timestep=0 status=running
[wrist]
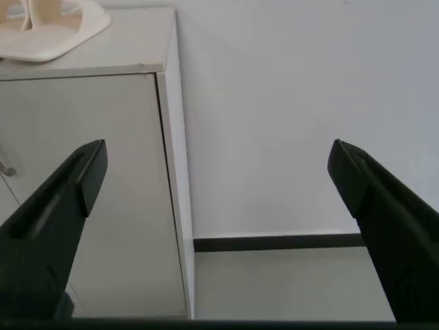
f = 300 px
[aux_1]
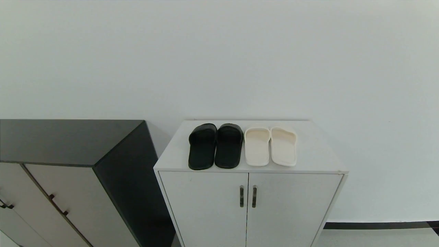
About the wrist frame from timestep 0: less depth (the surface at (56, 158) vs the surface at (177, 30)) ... The surface at (56, 158)
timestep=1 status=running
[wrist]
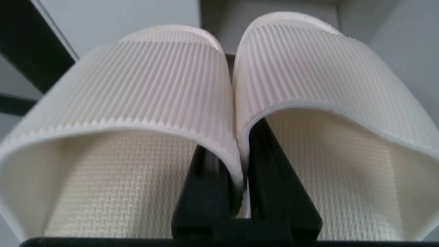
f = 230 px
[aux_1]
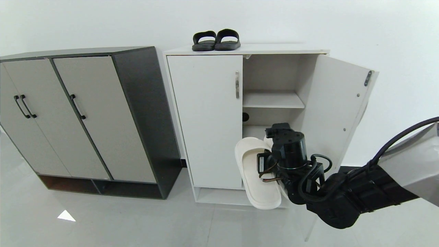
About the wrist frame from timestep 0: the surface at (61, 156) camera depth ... 42 centimetres
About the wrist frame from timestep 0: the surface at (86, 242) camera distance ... 54 centimetres
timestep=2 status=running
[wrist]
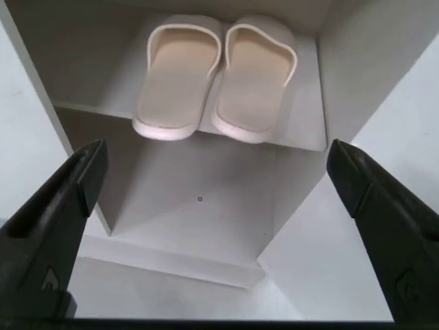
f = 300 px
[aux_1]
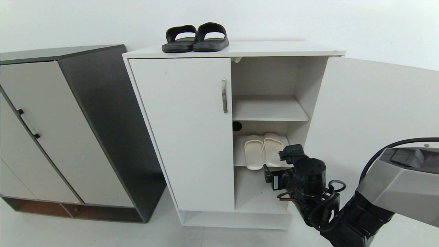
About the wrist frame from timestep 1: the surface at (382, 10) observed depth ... 48 centimetres
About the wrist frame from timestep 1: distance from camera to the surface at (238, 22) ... 48 centimetres
